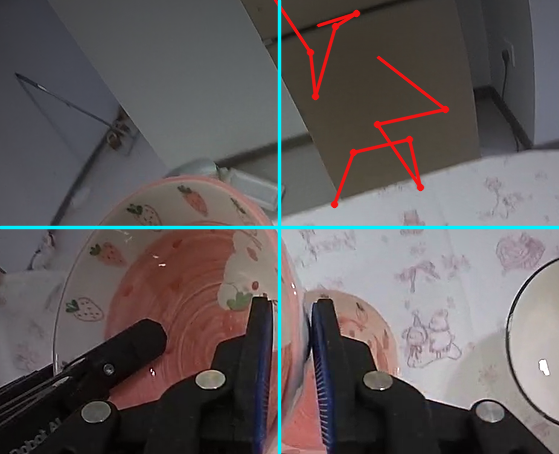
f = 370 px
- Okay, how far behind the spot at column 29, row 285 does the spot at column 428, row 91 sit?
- 45.8 centimeters
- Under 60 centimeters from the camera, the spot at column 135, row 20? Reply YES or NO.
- NO
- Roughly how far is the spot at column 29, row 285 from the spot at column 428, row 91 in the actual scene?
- 103.7 centimeters
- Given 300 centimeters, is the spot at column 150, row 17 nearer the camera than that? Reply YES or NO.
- YES
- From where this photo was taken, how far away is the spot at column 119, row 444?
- 6.1 centimeters
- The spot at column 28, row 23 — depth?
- 218.0 centimeters
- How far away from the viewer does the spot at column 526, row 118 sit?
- 108.8 centimeters
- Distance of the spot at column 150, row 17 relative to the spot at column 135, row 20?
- 8.0 centimeters
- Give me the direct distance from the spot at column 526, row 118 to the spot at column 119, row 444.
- 145.0 centimeters
